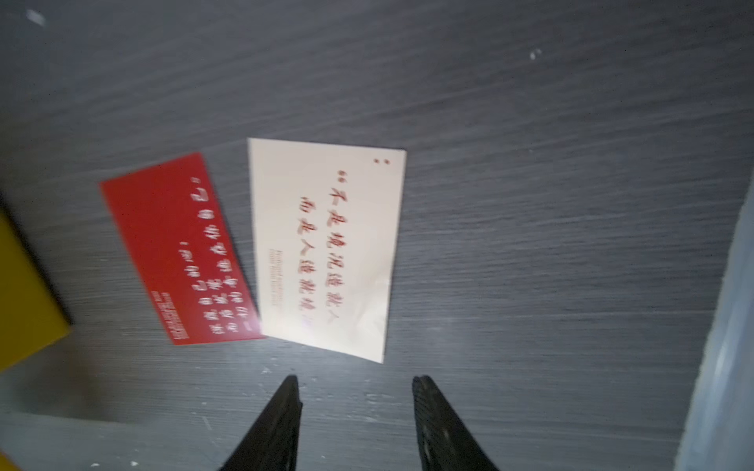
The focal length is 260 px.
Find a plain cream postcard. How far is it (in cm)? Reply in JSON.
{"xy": [326, 190], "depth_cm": 16.8}
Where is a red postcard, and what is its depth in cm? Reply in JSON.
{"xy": [163, 205], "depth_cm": 19.8}
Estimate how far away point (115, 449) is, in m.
0.316
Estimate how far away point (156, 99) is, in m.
0.175
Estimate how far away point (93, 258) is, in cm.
23.1
